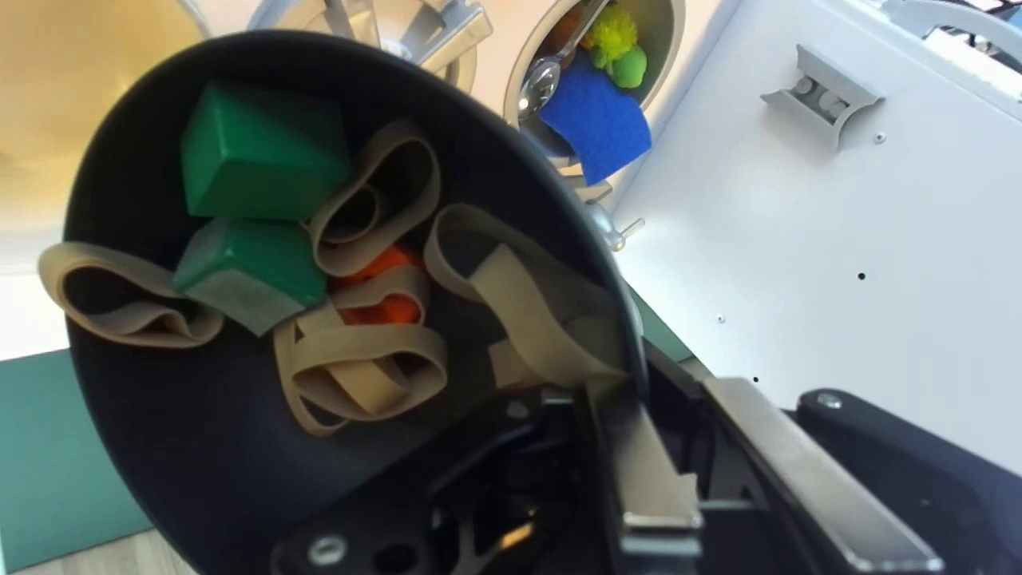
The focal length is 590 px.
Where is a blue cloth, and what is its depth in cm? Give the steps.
Pixel: (591, 113)
Opposite edges: (562, 136), (625, 92)
Apparent span = sqrt((625 - 562)**2 + (136 - 92)**2) = 77 px
Real span ~ 6.3 cm
Distance = focal length * real span / apparent span = 590 * 6.3 / 77 = 48.3 cm
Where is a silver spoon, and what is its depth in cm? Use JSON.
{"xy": [540, 82], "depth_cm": 42.6}
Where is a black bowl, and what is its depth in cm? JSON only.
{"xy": [228, 473], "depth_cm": 19.6}
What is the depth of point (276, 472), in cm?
20.3
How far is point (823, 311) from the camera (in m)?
0.465
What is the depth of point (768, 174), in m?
0.477
